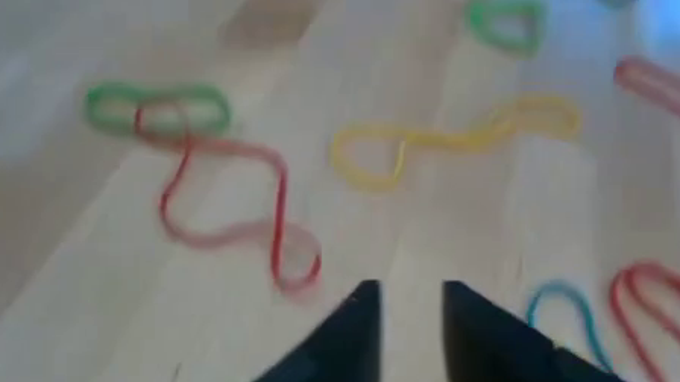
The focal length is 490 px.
What is the depth value of pixel column 280, row 306? Reply in plain English.
=> The range from the camera to pixel column 280, row 306 is 20.5 centimetres.
What is the depth value of pixel column 647, row 208? Reply in plain English.
=> The range from the camera to pixel column 647, row 208 is 25.8 centimetres.
What is the depth value of pixel column 375, row 90? Reply in plain English.
=> The range from the camera to pixel column 375, row 90 is 29.5 centimetres.
What is the depth value of pixel column 126, row 170? Reply in plain English.
=> The range from the camera to pixel column 126, row 170 is 24.0 centimetres.
What is the depth value of pixel column 492, row 37? Reply in plain English.
=> The range from the camera to pixel column 492, row 37 is 34.0 centimetres.
What is the depth value of pixel column 44, row 65? Reply in plain English.
=> The range from the camera to pixel column 44, row 65 is 27.9 centimetres.
